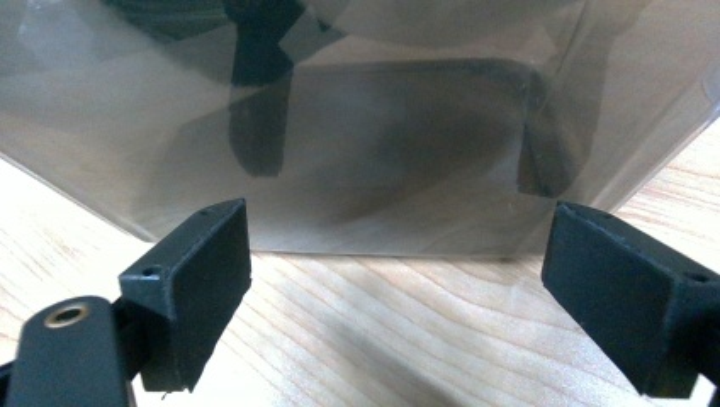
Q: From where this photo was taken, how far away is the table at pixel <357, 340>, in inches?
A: Somewhere near 4.9in.
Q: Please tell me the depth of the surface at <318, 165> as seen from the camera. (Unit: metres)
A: Estimated at 0.085m.
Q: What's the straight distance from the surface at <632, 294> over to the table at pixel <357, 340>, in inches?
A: Estimated: 3.3in.
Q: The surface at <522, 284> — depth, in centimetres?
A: Somewhere near 13.0cm.
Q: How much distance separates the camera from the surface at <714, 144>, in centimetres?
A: Depth: 15.3cm.
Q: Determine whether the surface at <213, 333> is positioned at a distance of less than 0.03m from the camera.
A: No
